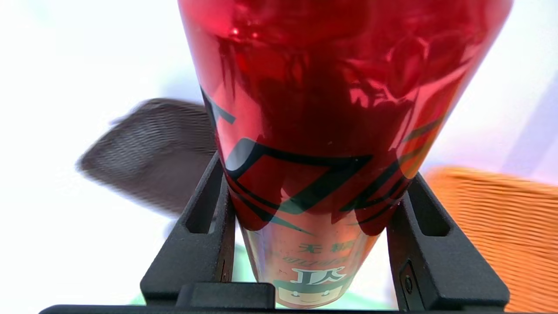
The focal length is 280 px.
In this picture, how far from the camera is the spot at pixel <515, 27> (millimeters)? 237
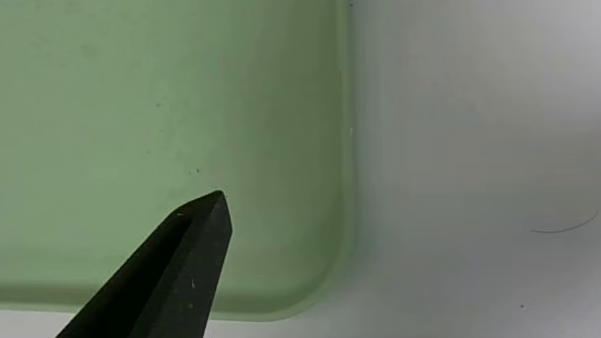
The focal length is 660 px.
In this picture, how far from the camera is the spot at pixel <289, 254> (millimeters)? 226
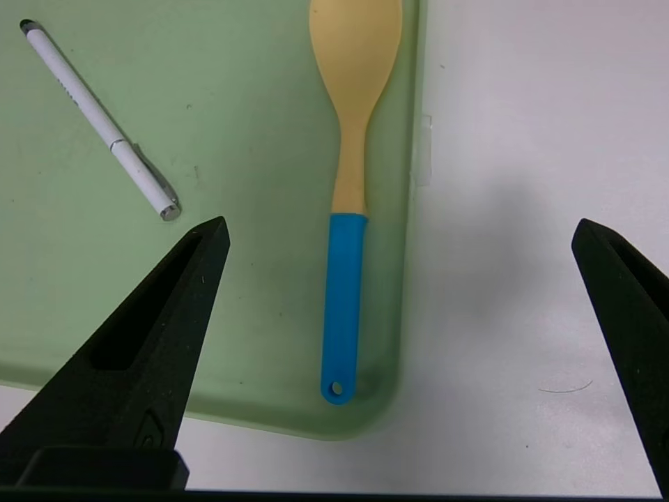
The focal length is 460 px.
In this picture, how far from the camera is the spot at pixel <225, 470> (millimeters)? 217
